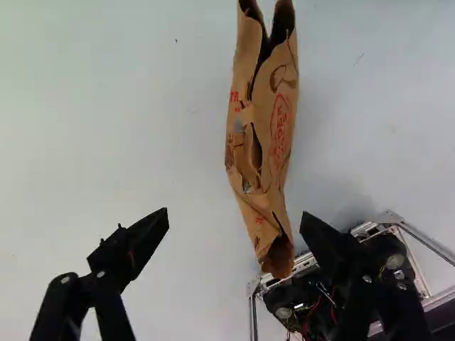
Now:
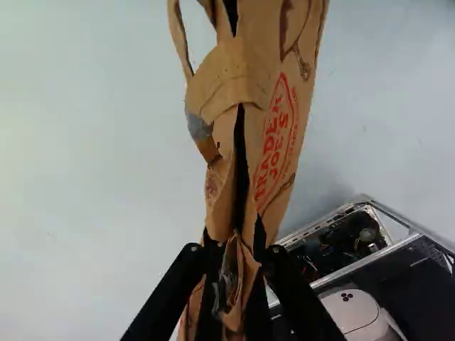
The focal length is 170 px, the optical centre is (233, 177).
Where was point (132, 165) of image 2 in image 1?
[103, 176]
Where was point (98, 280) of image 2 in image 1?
hidden
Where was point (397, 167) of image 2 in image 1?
[426, 176]
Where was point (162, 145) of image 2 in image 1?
[140, 152]
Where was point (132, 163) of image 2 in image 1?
[103, 174]
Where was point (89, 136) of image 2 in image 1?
[45, 139]
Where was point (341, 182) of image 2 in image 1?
[361, 194]
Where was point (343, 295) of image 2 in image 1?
out of view
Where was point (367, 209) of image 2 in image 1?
[393, 231]
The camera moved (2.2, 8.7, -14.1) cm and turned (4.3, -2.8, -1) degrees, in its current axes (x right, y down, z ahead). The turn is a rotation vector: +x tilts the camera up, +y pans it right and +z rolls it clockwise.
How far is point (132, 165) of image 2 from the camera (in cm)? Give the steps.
Match in image 1: (103, 176)
Lens distortion: small
With the camera's turn undone = (103, 176) rotated by (-4.3, 2.8, 1) degrees = (115, 186)
Parallax in y = 186 - 165 = 21 px
Pixels from centre = 186 - 177 = 9 px
Depth = (focal length × move down - pixels from centre × move ahead) / parallax = (170 × 8.7 - 9 × (-14.1)) / 21 = (1479 - (-126.9)) / 21 = 1605.9 / 21 = 76.5 cm
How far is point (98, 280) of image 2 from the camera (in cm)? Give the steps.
Match in image 1: hidden, so can't triangulate
Estimated depth ≈ 95.9 cm
